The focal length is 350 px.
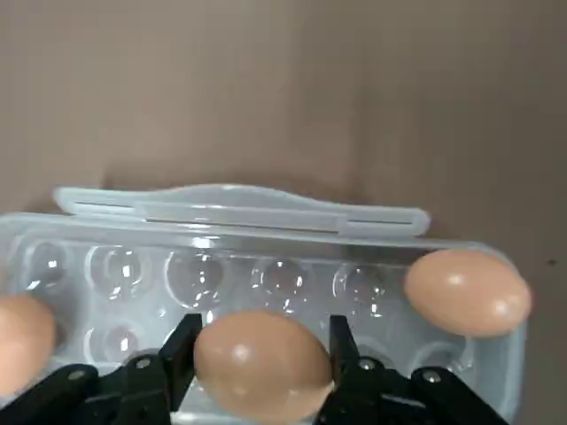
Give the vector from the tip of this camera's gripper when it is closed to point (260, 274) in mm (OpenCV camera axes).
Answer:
(-6, -17, 47)

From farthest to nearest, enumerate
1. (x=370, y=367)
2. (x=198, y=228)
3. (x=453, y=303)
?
1. (x=198, y=228)
2. (x=453, y=303)
3. (x=370, y=367)

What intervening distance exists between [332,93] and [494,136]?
0.096 metres

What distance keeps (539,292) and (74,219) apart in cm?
27.3

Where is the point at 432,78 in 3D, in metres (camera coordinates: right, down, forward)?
(0.084, -0.079, 0.194)

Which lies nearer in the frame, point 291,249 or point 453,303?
point 453,303

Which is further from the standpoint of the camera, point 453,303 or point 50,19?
point 50,19

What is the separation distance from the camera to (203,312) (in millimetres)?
206

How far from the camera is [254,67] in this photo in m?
0.198

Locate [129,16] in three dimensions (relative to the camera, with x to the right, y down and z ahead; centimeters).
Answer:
(-9.1, -11.8, 19.9)

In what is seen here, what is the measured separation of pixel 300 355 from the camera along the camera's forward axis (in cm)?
13.0

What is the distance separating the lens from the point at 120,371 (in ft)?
0.333

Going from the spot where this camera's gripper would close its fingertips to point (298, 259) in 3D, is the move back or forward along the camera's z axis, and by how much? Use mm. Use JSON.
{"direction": "forward", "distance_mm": 45}

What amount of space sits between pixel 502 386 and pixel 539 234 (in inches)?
3.52

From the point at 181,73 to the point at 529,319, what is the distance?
249 mm

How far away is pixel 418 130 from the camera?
19.6 centimetres

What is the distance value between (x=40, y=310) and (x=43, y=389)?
0.395ft

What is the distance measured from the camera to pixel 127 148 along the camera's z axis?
204mm

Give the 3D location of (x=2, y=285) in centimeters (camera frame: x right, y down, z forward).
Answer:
(-17.1, 4.1, 20.6)

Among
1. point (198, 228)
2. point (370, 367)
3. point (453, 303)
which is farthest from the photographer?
point (198, 228)

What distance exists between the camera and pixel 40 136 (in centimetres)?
20.6

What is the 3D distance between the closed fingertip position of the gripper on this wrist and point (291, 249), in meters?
0.055

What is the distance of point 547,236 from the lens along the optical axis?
0.643 feet

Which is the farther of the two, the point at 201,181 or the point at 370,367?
the point at 201,181

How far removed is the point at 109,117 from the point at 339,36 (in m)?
0.143

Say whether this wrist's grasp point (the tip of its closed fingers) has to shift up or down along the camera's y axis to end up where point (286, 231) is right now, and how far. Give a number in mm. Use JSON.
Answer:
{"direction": "up", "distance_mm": 43}

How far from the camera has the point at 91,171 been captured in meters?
0.206
